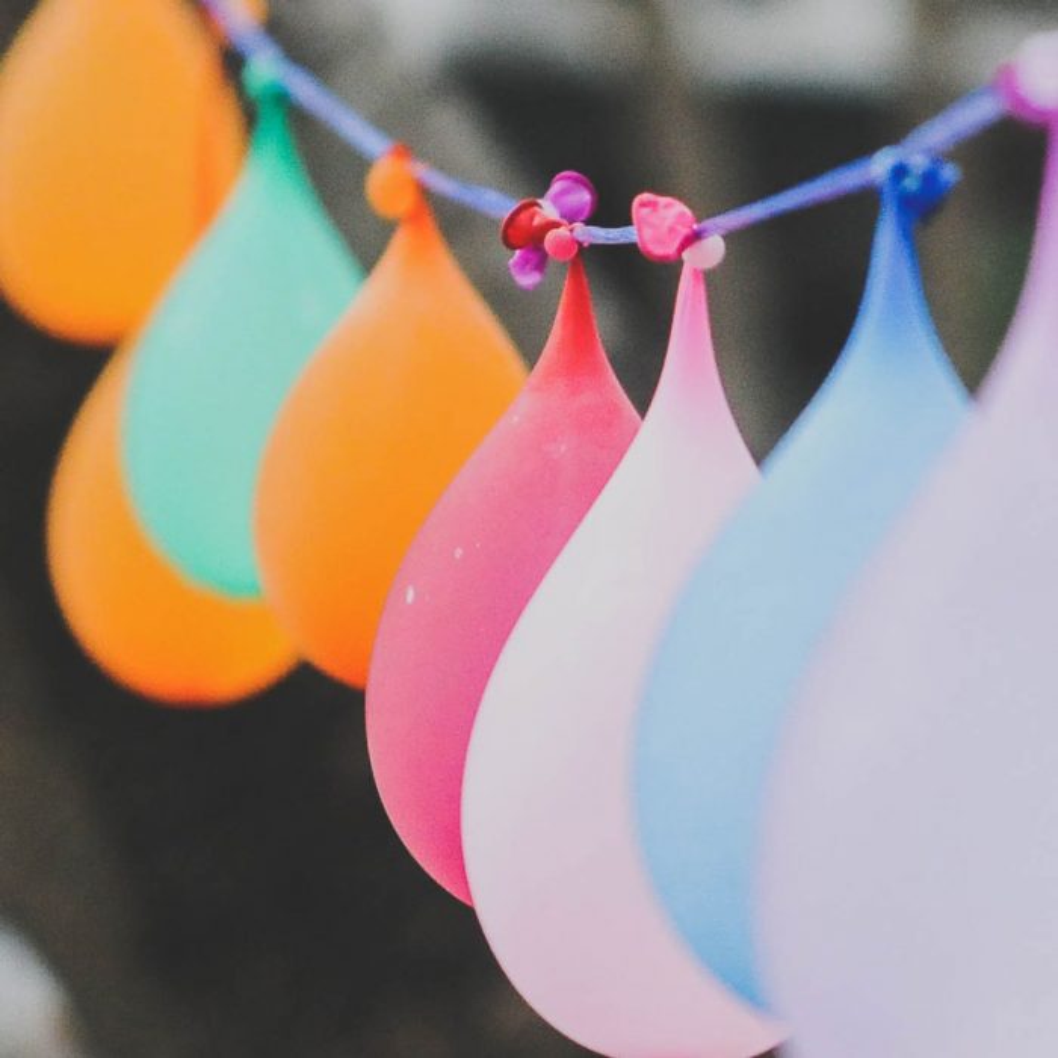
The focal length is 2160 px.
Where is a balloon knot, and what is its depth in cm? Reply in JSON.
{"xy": [547, 227], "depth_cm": 39.2}
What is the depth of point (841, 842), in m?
0.300
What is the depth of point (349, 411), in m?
0.422
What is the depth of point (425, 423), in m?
0.419
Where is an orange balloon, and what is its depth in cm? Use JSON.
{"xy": [375, 443], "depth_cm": 42.0}
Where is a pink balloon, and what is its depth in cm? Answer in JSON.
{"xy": [485, 579], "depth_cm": 38.2}
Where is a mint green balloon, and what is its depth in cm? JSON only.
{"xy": [232, 357], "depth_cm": 47.2}
